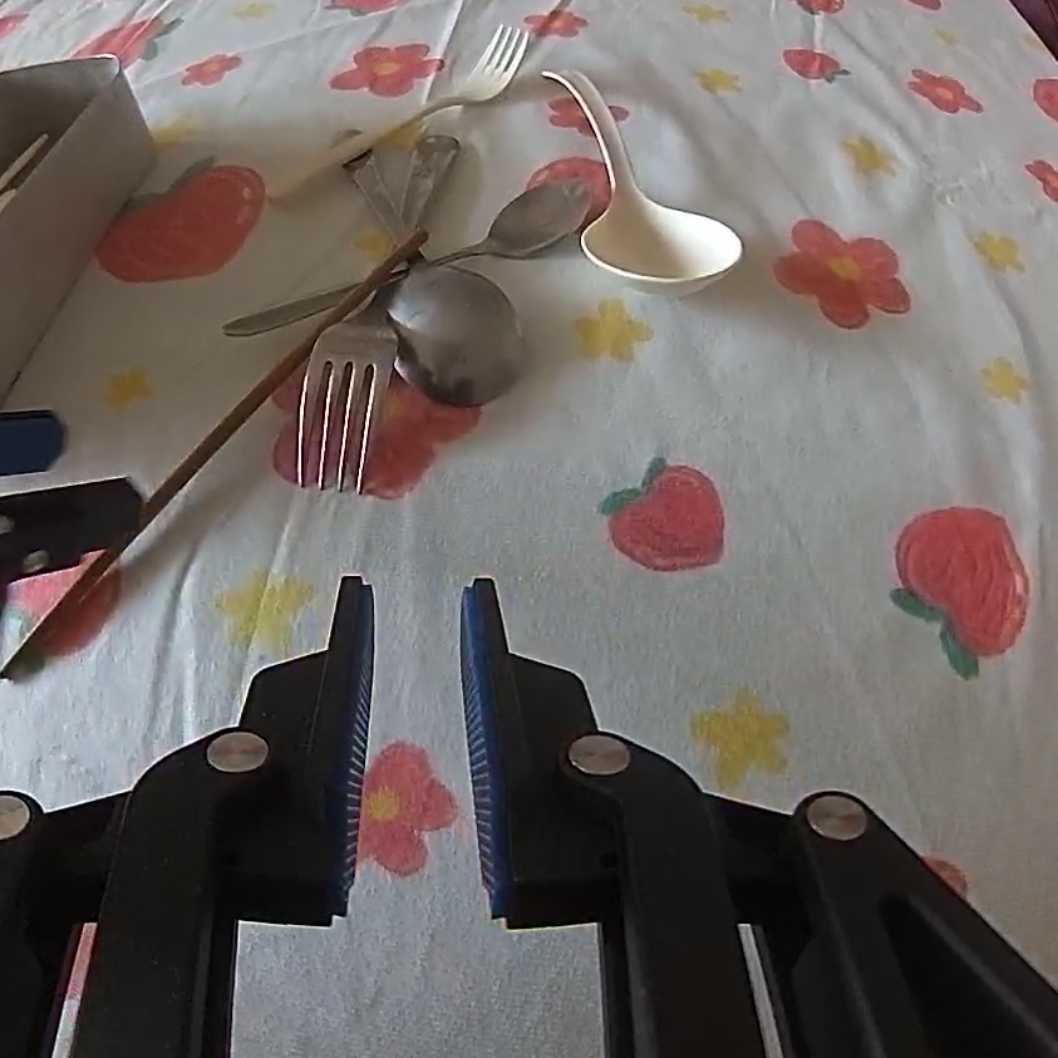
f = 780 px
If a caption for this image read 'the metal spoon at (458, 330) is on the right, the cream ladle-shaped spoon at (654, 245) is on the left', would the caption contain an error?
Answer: Yes.
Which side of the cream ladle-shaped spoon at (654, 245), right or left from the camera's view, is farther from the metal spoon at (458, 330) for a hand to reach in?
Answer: Right.
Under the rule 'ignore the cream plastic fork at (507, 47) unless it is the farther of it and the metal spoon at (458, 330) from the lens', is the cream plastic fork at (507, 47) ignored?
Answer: No.
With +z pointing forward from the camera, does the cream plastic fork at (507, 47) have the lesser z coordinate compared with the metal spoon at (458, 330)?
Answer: No.
